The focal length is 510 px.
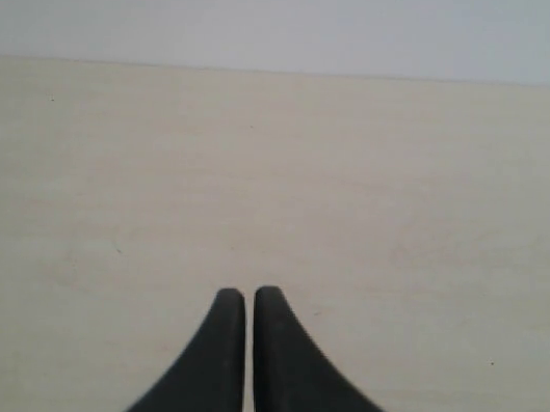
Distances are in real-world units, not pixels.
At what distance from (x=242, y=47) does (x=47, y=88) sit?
0.242 meters

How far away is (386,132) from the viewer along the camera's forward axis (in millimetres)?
556

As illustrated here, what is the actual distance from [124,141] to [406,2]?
37.0 cm

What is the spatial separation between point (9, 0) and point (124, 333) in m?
0.491

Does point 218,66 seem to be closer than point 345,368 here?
No

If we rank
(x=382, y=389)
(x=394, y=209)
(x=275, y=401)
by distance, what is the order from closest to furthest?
(x=275, y=401) → (x=382, y=389) → (x=394, y=209)

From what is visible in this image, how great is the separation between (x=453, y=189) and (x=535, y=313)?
144 millimetres

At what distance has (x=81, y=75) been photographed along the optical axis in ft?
2.034

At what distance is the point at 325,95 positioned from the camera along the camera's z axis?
620mm

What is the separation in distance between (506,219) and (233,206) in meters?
0.231

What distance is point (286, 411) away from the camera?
7.0 centimetres

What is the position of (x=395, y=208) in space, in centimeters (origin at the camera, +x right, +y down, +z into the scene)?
(10.4, 0.2, 44.8)

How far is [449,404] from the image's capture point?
0.992ft

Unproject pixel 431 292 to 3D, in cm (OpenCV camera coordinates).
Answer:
(11.0, 6.1, 37.1)

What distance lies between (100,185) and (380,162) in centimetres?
26.4

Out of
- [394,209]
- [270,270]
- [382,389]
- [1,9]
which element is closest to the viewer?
[382,389]

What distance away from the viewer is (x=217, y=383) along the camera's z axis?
7.7cm

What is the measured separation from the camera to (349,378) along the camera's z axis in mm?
310

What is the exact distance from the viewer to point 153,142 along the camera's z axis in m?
0.505

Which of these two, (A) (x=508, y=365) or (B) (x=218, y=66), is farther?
(B) (x=218, y=66)

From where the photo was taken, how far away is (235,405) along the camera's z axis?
0.074m

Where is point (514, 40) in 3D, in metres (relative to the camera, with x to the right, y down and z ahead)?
(0.295, -0.205, 0.646)

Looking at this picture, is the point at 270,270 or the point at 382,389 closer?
the point at 382,389
